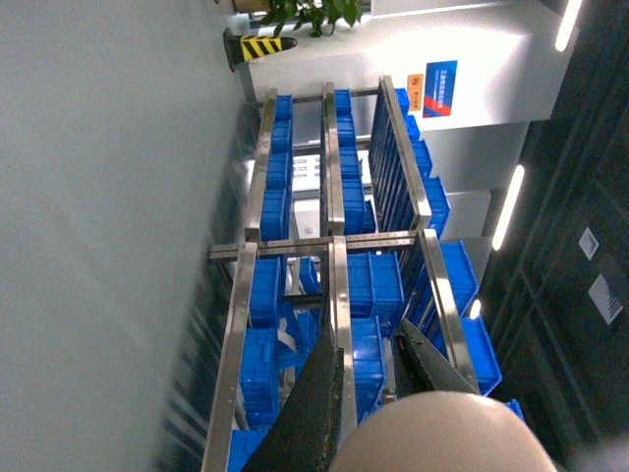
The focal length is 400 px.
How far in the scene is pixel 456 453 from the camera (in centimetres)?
6.9

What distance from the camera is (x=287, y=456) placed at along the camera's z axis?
0.072 metres

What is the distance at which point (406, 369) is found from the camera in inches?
3.59

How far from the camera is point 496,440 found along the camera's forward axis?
0.068 metres

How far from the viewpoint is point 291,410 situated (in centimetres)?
7.9

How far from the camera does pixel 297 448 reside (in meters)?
0.074

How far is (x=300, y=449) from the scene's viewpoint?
0.242 ft
